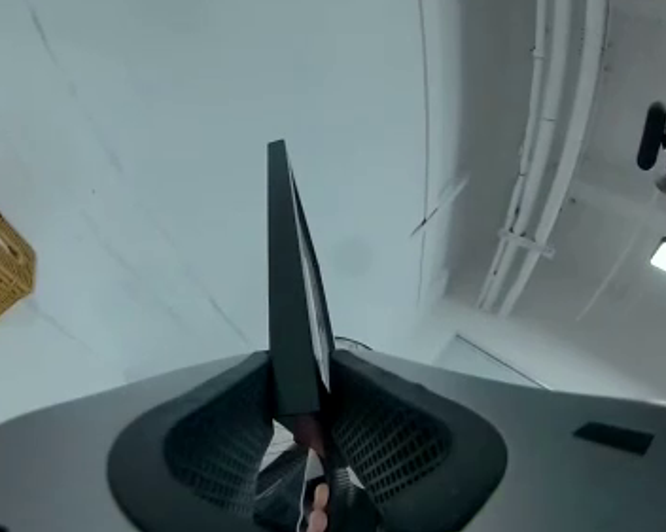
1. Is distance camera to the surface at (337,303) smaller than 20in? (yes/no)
no
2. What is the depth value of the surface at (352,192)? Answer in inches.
37.4in
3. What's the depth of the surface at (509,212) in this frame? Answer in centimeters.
175.8cm
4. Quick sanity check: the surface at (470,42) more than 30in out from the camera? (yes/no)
yes
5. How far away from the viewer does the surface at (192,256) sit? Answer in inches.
24.3in
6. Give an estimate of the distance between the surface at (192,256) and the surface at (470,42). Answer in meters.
1.587m
